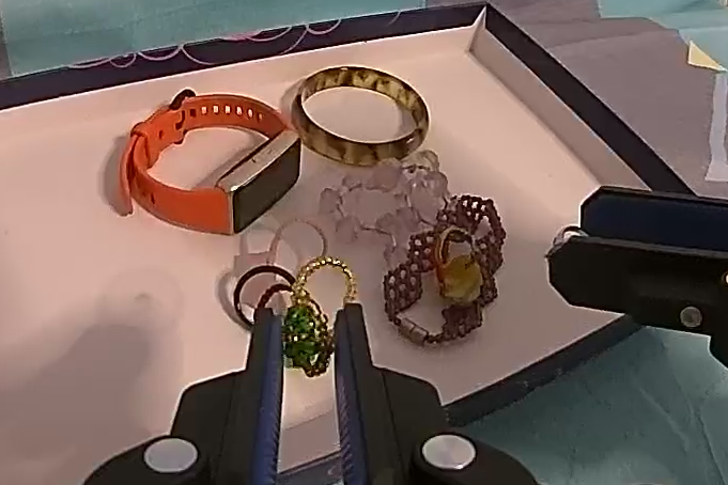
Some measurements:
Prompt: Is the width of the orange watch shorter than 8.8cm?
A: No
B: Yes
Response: B: Yes

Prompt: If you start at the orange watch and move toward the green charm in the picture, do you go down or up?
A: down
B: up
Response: A: down

